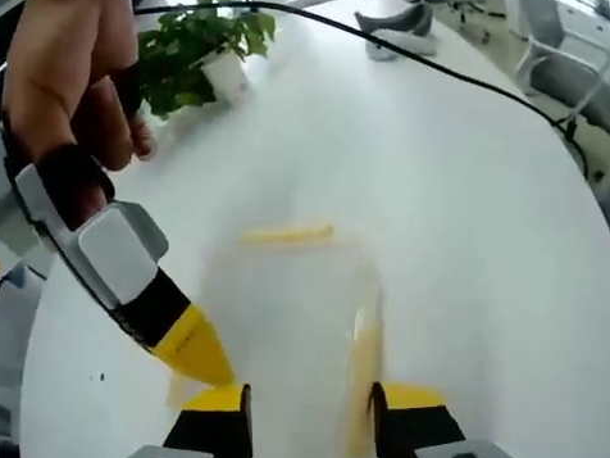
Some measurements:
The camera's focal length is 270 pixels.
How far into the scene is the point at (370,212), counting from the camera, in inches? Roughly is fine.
roughly 10 inches
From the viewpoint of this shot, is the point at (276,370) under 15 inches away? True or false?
true
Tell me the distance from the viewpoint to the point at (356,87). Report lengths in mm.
roughly 389 millimeters
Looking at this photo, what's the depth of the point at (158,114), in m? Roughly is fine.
roughly 0.53 meters
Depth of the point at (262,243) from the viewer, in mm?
roughly 269 millimeters
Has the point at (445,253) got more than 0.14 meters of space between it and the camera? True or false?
true
